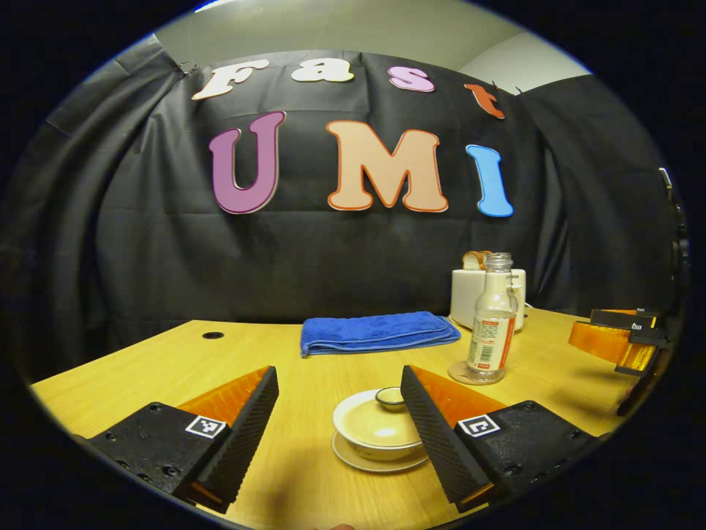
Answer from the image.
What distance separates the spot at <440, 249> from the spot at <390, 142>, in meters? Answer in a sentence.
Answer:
From the spot at <440, 249> to the spot at <390, 142> it is 0.398 m.
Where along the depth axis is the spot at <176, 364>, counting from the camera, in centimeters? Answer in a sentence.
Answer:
The spot at <176, 364> appears at a camera distance of 28.0 cm.
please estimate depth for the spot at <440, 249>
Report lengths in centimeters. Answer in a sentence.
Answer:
Relative to the camera, the spot at <440, 249> sits at a depth of 64.7 cm.
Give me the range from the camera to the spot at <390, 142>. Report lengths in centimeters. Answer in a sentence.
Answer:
The spot at <390, 142> has a depth from the camera of 62.7 cm.
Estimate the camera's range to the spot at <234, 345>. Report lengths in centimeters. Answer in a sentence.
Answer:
The camera is separated from the spot at <234, 345> by 42.8 cm.
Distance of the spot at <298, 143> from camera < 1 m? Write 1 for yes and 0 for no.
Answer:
1
